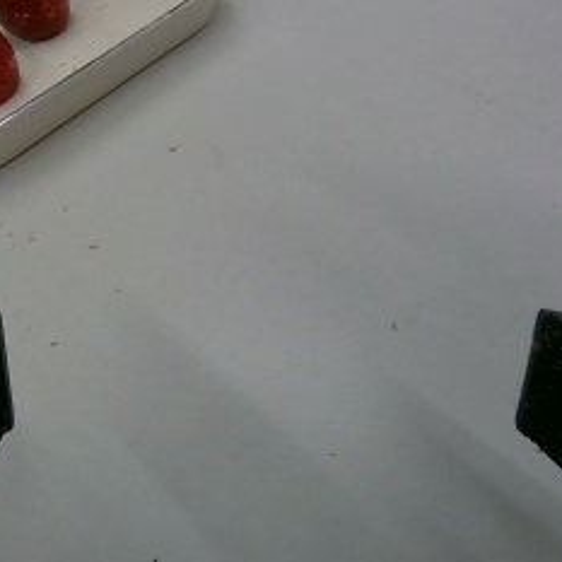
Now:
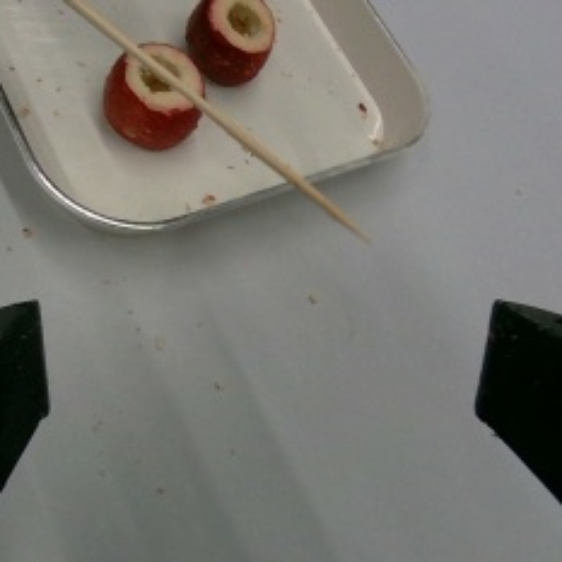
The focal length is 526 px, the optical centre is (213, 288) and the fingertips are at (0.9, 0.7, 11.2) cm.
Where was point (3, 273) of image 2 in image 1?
out of view
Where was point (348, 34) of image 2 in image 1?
out of view
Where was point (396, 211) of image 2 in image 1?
[242, 51]
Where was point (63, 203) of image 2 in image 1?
out of view
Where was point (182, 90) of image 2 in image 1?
out of view
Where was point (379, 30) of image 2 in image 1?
out of view
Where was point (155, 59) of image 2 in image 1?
out of view
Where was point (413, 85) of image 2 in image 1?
out of view
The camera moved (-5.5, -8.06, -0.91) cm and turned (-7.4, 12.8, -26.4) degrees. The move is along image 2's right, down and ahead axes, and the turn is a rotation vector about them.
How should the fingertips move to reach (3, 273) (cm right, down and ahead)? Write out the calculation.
In image 1: out of view, so can't triangulate
Estimated depth ~ 14.1 cm
Right of the camera = (x - centre x) * depth / focal length = (3 - 213) * 14.1 / 526 = -5.6 cm
Down from the camera = (y - centre y) * depth / focal length = (273 - 288) * 14.1 / 526 = -0.4 cm
From the fingertips = (right, down, depth) - fingertips = (-5.6, -0.4, 14.1) - (0.9, 0.7, 11.2) = (-6.5, -1.1, 2.9) cm
Would closing now pinch that exact spot? no
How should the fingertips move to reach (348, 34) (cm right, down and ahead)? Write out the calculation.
In image 1: out of view, so can't triangulate
Estimated depth ~ 21.3 cm
Right of the camera = (x - centre x) * depth / focal length = (348 - 213) * 21.3 / 526 = 5.5 cm
Down from the camera = (y - centre y) * depth / focal length = (34 - 288) * 21.3 / 526 = -10.3 cm
From the fingertips = (right, down, depth) - fingertips = (5.5, -10.3, 21.3) - (0.9, 0.7, 11.2) = (4.6, -11.0, 10.1) cm
Would closing now pinch that exact spot? no
